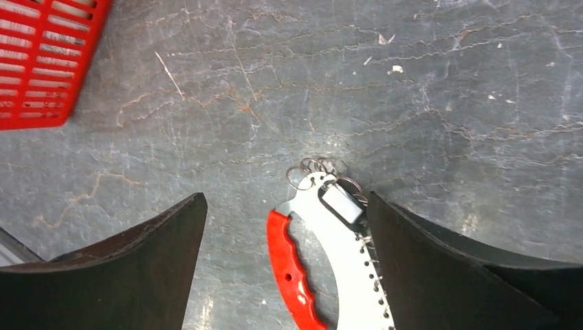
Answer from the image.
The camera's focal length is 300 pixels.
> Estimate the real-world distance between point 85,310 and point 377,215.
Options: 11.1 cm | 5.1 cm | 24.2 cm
11.1 cm
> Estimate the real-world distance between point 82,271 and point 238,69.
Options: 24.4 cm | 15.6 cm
24.4 cm
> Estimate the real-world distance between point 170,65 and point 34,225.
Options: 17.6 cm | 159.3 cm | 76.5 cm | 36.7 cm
36.7 cm
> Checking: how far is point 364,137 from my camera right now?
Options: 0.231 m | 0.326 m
0.231 m
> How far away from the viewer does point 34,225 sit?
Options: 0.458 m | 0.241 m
0.458 m
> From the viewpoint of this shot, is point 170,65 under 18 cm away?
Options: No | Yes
No
